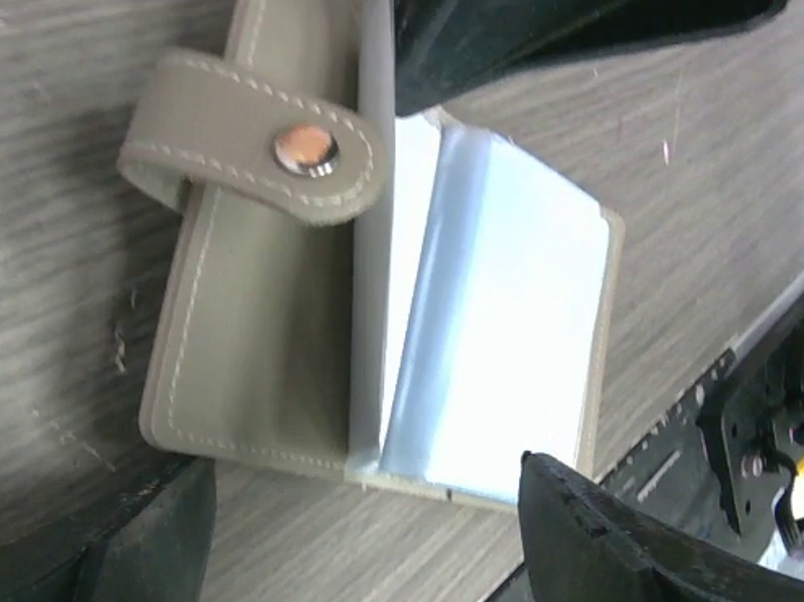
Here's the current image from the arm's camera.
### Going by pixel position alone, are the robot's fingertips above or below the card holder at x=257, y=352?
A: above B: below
B

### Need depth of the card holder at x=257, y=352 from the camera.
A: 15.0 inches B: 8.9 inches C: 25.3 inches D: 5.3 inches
D

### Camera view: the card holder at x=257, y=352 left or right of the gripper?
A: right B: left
B

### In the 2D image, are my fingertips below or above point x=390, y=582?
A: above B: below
A

